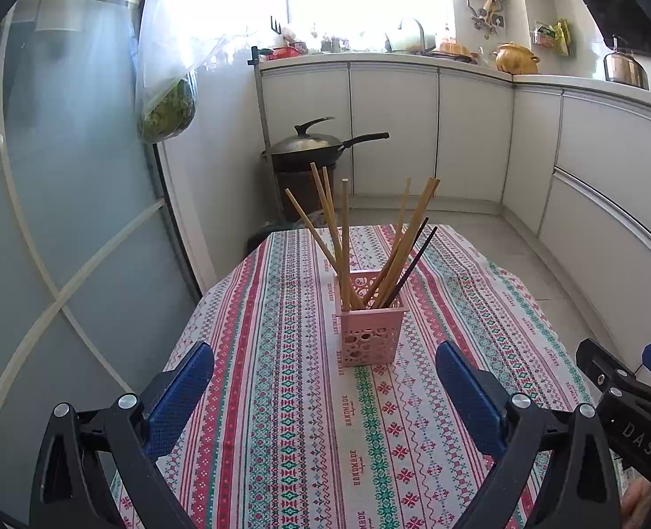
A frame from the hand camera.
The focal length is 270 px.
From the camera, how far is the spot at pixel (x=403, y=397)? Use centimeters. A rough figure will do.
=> The spot at pixel (x=403, y=397) sits about 29cm away.
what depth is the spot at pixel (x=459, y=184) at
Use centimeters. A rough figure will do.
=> Around 123cm.
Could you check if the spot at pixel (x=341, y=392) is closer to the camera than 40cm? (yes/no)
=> Yes.
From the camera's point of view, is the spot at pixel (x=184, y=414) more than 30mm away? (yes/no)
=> Yes.
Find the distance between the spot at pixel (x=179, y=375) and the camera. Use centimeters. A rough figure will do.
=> It's about 8cm away.
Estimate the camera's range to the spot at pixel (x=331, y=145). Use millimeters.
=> Looks like 954mm.
